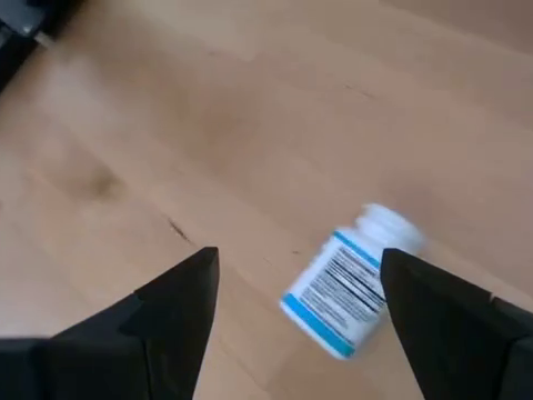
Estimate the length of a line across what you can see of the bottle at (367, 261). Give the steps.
Real span: about 8.9 cm
Endpoints: (310, 335), (403, 217)
Span in the image = sqrt((403 - 310)^2 + (335 - 217)^2) = 150 px
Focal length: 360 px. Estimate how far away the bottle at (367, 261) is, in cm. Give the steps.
Distance = focal length * real span / span in the image = 360 * 8.9 / 150 = 21.4 cm
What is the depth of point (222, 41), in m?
0.316
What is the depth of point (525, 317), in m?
0.065
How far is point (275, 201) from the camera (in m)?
0.264
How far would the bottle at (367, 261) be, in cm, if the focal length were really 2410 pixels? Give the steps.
Distance = focal length * real span / span in the image = 2410 * 8.9 / 150 = 143.0 cm
